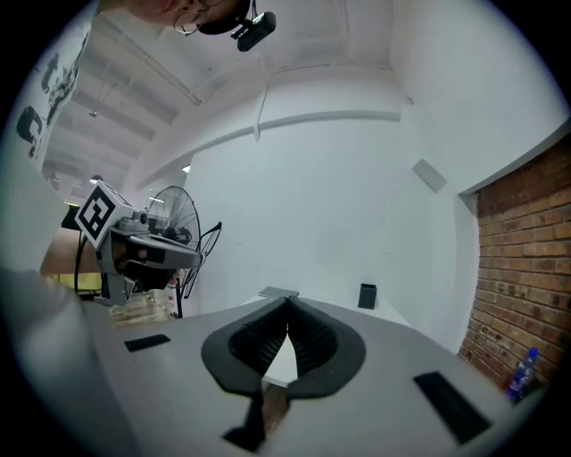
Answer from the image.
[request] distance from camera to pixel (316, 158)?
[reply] about 978 mm
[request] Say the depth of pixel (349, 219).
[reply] about 843 mm
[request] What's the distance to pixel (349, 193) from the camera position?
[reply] about 863 mm
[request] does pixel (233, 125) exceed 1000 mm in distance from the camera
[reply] yes
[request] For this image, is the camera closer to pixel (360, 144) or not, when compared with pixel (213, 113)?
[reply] yes
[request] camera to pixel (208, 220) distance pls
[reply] about 1275 mm
